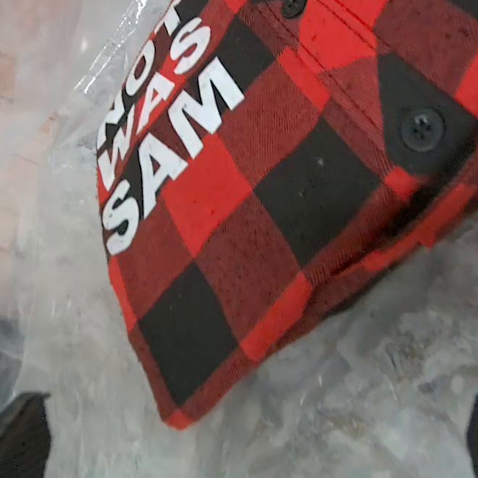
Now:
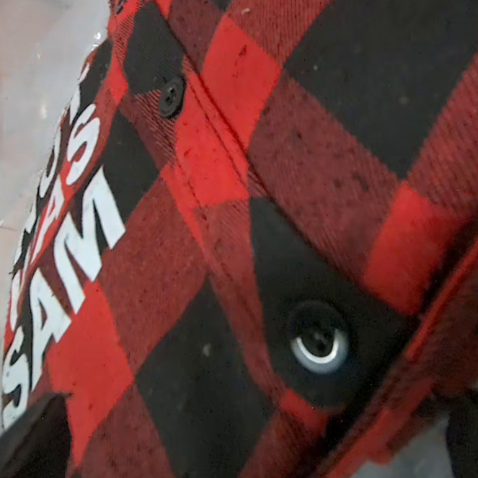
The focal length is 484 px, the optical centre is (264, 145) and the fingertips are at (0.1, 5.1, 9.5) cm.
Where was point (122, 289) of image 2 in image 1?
[241, 135]
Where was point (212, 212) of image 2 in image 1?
[340, 70]
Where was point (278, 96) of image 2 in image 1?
out of view
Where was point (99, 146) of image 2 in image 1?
[213, 44]
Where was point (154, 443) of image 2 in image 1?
[269, 227]
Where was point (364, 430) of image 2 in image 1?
[442, 198]
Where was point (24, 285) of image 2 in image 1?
[128, 150]
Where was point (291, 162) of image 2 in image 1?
[411, 29]
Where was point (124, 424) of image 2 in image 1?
[242, 220]
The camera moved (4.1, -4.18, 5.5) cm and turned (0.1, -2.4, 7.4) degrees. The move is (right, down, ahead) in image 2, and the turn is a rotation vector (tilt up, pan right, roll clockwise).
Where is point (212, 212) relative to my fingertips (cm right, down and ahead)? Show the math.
Same point in image 1: (340, 70)
Lens distortion: small, but non-square pixels can throw off triangulation
Depth by eye ≈ 11.5 cm
Right of the camera = (x - centre x) × depth / focal length = (212 - 264) × 11.5 / 484 = -1.2 cm
Down from the camera = (y - centre y) × depth / focal length = (212 - 145) × 11.5 / 484 = 1.6 cm
From the fingertips = (right, down, depth) - fingertips = (-1.2, 1.6, 11.5) - (0.1, 5.1, 9.5) = (-1.3, -3.5, 2.0) cm
Between the fingers? no
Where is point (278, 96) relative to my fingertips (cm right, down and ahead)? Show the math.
Same point in image 1: out of view, so can't triangulate
Depth by eye ≈ 10.6 cm
Right of the camera = (x - centre x) × depth / focal length = (278 - 264) × 10.6 / 484 = 0.3 cm
Down from the camera = (y - centre y) × depth / focal length = (96 - 145) × 10.6 / 484 = -1.1 cm
From the fingertips = (right, down, depth) - fingertips = (0.3, -1.1, 10.6) - (0.1, 5.1, 9.5) = (0.2, -6.2, 1.1) cm
Between the fingers? no
